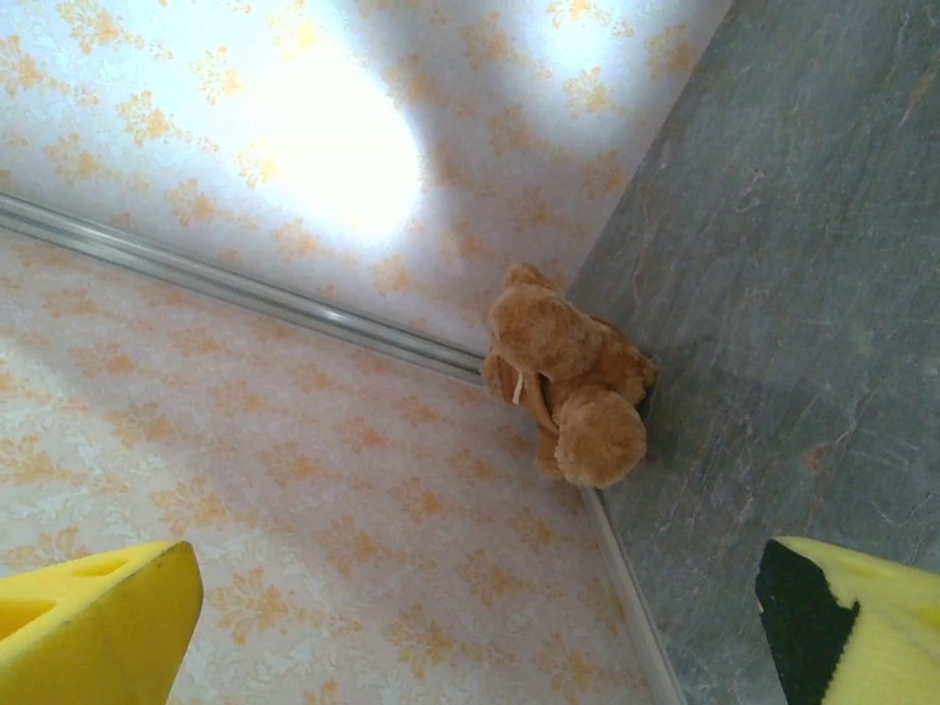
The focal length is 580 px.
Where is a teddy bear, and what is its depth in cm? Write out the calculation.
Location: (560, 363)
Opposite edges: (489, 309), (641, 460)
Apparent span = √((641 − 489)² + (460 − 309)²) = 214 px
Physical span ≈ 15.6 cm
Distance from the camera = focal length × physical span / apparent span = 580 × 15.6 / 214 = 42.3 cm
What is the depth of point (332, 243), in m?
0.702
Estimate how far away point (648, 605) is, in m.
0.436
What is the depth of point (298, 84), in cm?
61.2
